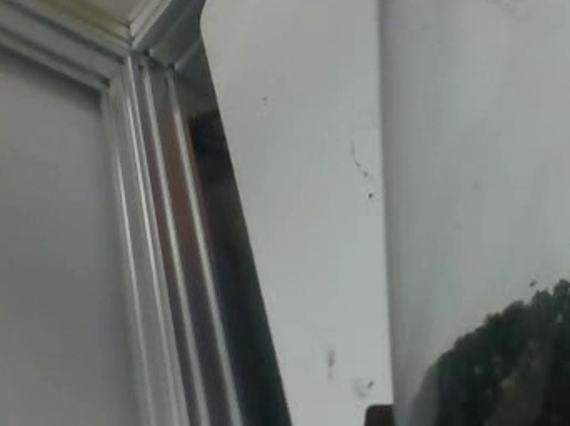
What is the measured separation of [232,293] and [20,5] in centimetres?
32.7

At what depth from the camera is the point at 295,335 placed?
22.93 inches

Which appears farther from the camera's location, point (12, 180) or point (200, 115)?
point (200, 115)

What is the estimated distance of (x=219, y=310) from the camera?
0.799 m

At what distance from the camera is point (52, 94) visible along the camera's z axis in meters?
0.949

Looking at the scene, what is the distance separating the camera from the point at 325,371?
0.548 meters

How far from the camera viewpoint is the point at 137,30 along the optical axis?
3.240 ft

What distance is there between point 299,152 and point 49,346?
0.807 ft

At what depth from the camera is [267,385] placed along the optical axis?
30.16 inches

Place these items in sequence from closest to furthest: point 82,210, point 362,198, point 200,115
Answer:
point 362,198, point 82,210, point 200,115

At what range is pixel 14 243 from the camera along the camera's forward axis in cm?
79.4

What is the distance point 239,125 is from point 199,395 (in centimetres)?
19.6

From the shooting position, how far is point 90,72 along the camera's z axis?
3.238 ft

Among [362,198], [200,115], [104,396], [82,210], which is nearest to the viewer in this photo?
[362,198]

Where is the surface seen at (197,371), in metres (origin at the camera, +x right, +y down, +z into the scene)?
(-0.064, 0.117, 0.742)

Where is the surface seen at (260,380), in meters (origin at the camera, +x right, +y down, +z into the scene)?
(-0.019, 0.128, 0.767)

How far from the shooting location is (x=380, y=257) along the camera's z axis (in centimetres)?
54.4

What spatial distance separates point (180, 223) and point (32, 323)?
0.512 ft

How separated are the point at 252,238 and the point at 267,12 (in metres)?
0.180

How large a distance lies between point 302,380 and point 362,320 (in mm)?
54

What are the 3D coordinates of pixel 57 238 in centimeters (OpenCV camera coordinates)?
(-18.0, 2.1, 82.7)

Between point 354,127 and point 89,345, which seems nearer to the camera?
point 354,127
